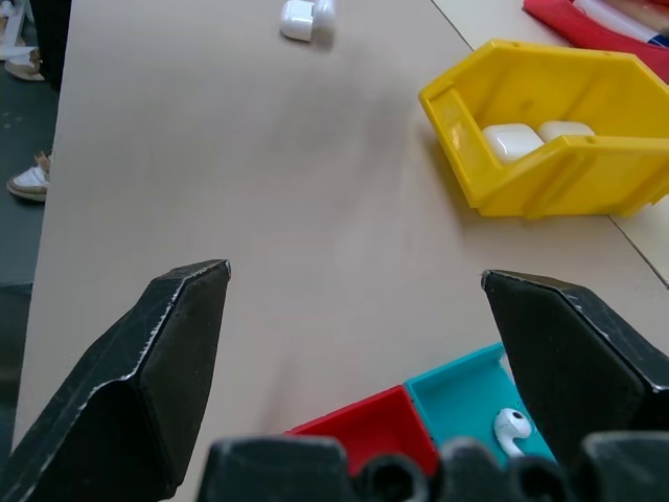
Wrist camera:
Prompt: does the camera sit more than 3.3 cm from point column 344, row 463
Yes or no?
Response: Yes.

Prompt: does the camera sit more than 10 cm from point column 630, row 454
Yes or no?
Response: No.

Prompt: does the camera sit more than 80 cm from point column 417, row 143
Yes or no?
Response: No.

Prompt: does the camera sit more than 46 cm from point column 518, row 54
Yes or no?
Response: No.

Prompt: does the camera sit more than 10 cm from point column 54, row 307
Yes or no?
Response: Yes.

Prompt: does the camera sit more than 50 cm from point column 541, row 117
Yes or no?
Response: No.

